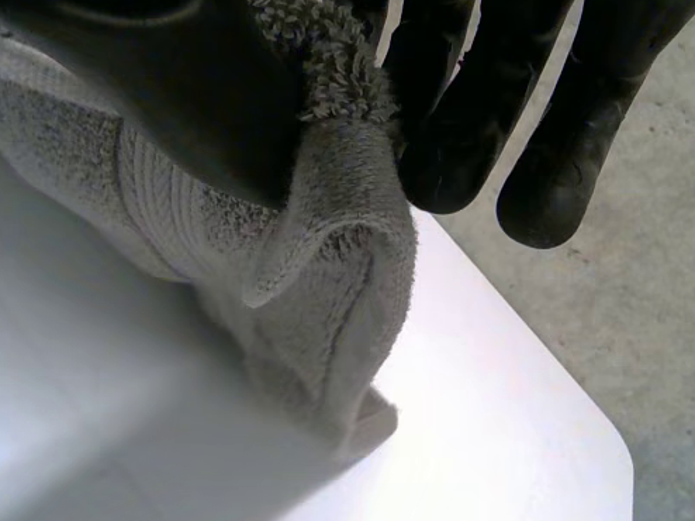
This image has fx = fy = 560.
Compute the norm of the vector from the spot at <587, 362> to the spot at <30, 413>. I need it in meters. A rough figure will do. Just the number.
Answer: 0.63
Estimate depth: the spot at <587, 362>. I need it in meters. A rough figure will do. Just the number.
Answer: 0.69
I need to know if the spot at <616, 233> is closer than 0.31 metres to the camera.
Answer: No
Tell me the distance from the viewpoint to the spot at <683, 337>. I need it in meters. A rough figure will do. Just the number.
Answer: 0.64
